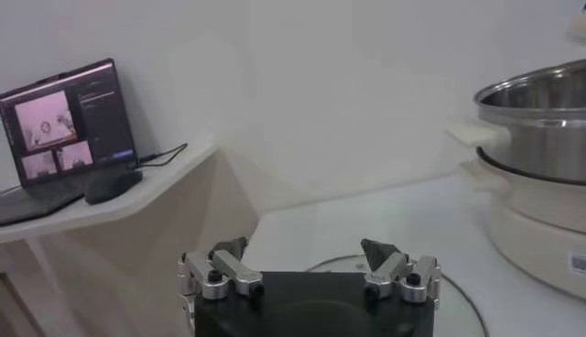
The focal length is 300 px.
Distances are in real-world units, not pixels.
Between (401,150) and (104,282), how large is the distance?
3.143 ft

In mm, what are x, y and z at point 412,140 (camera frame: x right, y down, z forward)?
(270, -67, 687)

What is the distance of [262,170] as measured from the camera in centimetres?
75.2

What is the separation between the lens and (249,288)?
0.155 m

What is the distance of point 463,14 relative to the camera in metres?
0.598

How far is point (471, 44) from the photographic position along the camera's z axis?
2.013ft

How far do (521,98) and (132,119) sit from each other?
2.629 ft

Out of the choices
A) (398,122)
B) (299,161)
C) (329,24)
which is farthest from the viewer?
(299,161)

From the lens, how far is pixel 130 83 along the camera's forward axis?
0.718 m

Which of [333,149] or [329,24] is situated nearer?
[329,24]

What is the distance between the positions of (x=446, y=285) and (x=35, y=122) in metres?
0.951

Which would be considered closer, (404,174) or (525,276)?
(525,276)

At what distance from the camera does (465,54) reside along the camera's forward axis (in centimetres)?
62.1

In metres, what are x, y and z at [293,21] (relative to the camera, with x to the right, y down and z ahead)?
(-0.002, -0.314, 0.635)

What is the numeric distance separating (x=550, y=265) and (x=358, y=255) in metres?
0.255

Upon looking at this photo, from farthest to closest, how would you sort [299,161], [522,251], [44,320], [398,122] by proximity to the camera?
[44,320] → [299,161] → [398,122] → [522,251]

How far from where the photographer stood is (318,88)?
2.210 feet

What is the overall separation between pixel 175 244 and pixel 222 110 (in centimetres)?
41.8

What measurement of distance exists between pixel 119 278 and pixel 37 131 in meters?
0.477

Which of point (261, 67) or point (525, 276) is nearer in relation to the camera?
point (525, 276)

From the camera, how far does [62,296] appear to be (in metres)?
0.967

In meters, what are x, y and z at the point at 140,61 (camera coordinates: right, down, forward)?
(-0.360, -0.252, 0.698)

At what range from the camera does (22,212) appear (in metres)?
0.508
